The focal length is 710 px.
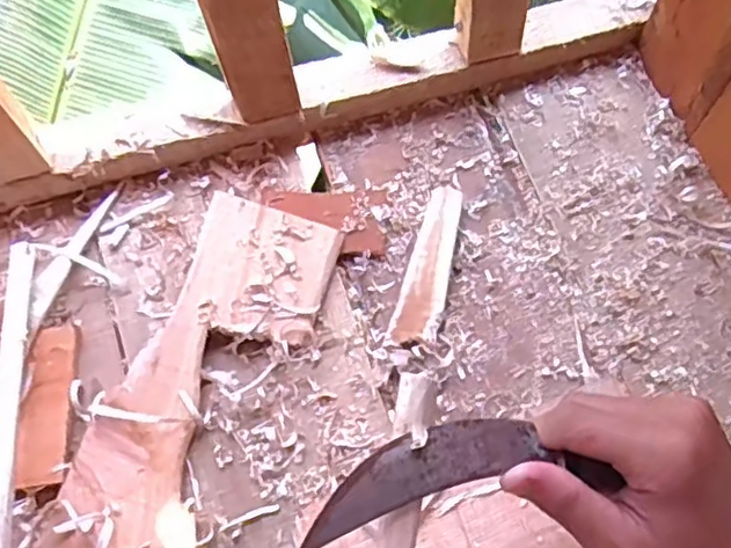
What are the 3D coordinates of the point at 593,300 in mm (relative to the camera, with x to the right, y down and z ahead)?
(186, 22, 560)

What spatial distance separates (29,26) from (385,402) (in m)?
1.08

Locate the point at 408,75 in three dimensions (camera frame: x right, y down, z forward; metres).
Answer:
(0.038, -0.172, 0.613)

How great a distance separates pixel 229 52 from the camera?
526 millimetres

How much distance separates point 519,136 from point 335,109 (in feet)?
0.54

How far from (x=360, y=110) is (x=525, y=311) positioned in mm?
227

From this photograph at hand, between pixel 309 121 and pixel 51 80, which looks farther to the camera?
pixel 51 80

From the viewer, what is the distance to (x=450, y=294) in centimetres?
57.3

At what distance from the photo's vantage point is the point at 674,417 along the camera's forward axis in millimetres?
268

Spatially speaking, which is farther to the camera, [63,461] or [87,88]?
[87,88]

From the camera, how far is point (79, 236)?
0.59 meters

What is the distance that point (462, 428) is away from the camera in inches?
10.39

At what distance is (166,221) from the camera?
60.6 centimetres

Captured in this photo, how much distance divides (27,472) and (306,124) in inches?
13.42

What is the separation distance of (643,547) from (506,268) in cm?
33.7

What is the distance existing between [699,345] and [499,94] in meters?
0.28

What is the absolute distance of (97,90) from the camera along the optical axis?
51.05 inches

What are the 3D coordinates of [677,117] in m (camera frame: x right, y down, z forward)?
(0.279, -0.140, 0.610)

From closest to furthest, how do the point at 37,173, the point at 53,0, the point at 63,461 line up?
the point at 63,461 < the point at 37,173 < the point at 53,0

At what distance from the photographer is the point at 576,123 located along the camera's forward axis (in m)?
0.63

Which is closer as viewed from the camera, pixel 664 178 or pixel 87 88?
pixel 664 178

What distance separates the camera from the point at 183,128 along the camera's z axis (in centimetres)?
59.9

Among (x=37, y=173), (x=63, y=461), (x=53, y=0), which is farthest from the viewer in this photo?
(x=53, y=0)
